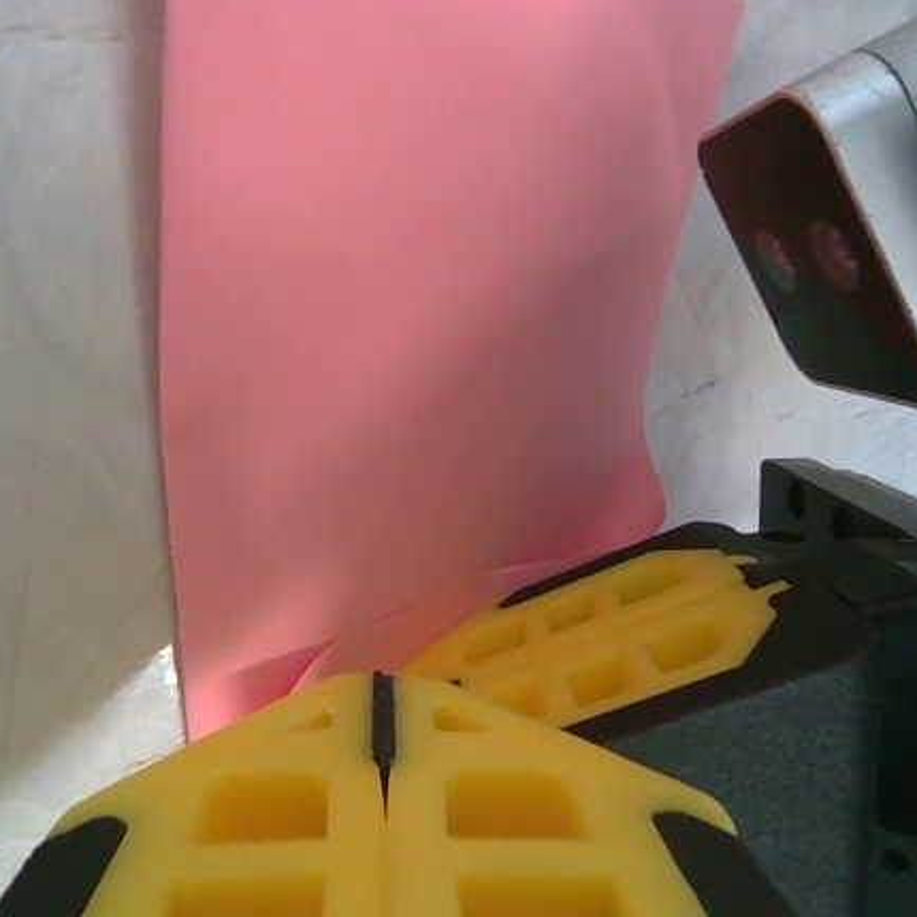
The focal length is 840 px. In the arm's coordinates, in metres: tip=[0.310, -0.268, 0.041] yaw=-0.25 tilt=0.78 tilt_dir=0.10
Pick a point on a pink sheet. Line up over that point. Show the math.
Pink sheet: pixel (440, 101)
Where the gripper would land: (264, 651)
Gap right in the picture ≈ 0.029 m
Gap up in the picture ≈ 0.070 m
Picture right, in the arm's axes = (cos(yaw), sin(yaw)) = (cos(-0.25), sin(-0.25)) = (0.969, -0.247)
Picture up, in the arm's axes = (-sin(yaw), cos(yaw)) = (0.247, 0.969)
Move = gap right · picture right + gap up · picture up = 0.029 · (0.969, -0.247) + 0.070 · (0.247, 0.969) = (0.045, 0.061) m
New position = tip + move = (0.310, -0.268) + (0.045, 0.061) = (0.355, -0.207) m
Distance to move = √(0.045² + 0.061²) = 0.076 m
Lined up before moving (within 0.02 m)? 0.076 ≥ 0.02, so no
